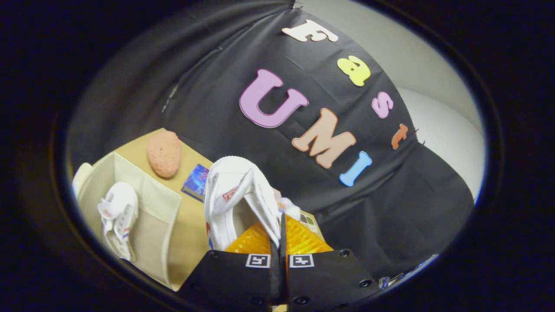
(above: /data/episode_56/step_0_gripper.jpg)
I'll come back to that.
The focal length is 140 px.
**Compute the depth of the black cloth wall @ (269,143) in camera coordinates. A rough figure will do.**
Roughly 0.76 meters.

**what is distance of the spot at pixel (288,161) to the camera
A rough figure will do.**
About 0.82 meters from the camera.

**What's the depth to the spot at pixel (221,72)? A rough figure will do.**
Approximately 0.54 meters.

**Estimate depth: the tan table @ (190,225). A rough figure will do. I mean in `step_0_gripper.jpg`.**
Somewhere near 0.31 meters.

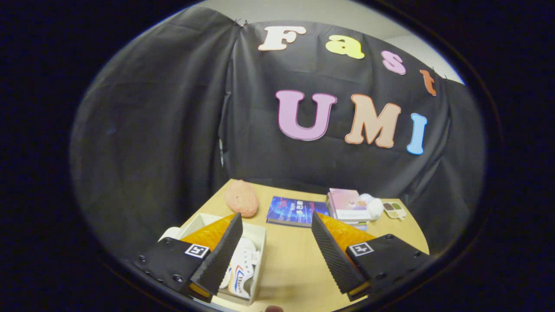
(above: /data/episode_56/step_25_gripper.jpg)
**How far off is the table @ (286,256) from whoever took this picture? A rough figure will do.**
0.36 meters from the camera.

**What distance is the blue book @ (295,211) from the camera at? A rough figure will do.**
Roughly 0.55 meters.

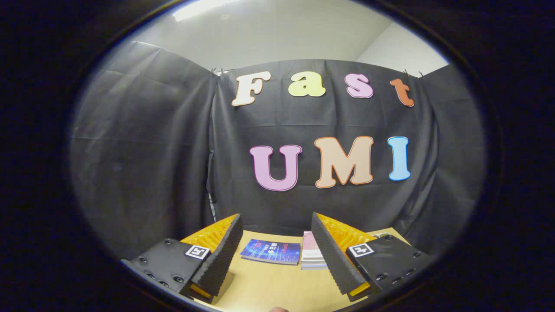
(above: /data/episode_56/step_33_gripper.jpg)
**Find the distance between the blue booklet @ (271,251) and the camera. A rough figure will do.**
It's 0.51 meters away.

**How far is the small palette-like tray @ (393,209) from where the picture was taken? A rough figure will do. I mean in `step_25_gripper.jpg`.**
0.56 meters or so.

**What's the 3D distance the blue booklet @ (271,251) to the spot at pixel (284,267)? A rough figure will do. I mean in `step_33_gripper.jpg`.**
I'd say 0.12 meters.

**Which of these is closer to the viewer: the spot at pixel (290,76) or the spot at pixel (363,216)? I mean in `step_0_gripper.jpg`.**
Going with the spot at pixel (290,76).

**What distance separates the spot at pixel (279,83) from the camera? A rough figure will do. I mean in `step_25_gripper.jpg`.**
Maybe 0.67 meters.

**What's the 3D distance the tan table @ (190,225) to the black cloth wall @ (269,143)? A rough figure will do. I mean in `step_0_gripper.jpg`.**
It comes to 0.59 meters.

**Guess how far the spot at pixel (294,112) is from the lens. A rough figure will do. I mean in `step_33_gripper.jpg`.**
0.80 meters.

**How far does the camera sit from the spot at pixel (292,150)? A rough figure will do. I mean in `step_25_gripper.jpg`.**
The camera is 0.80 meters from the spot at pixel (292,150).

